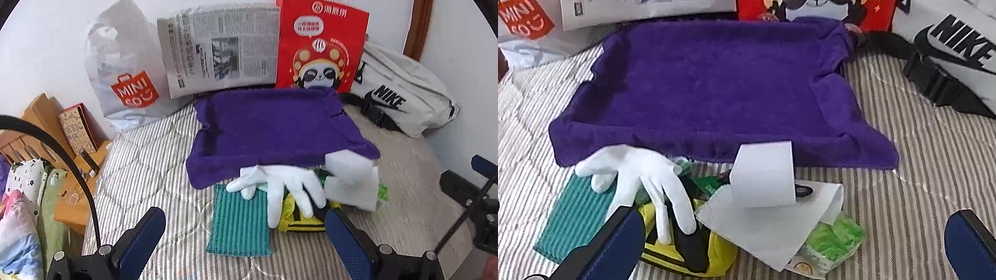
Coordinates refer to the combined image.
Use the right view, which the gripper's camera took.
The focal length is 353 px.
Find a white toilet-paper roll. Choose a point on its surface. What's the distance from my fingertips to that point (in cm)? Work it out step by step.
Where the fingertips would meet: pixel (798, 205), depth: about 12.9 cm
White toilet-paper roll: pixel (763, 174), depth: about 28.0 cm
Forward = object depth - fingertip depth = 28.0 - 12.9 = 15.1 cm
Right of the fingertips: about -2.7 cm
Down from the fingertips: about 1.6 cm
Total distance = sqrt(forward^2 + right^2 + down^2) = sqrt(15.1^2 + (-2.7)^2 + 1.6^2) = 15.4 cm
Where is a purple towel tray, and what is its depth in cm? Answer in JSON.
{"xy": [707, 85], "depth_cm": 44.3}
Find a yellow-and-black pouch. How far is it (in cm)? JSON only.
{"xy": [690, 248], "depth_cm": 27.3}
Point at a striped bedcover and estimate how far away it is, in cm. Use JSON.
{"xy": [931, 177], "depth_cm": 35.5}
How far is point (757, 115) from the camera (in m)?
0.409
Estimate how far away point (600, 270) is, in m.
0.076
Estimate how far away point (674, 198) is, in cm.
28.5
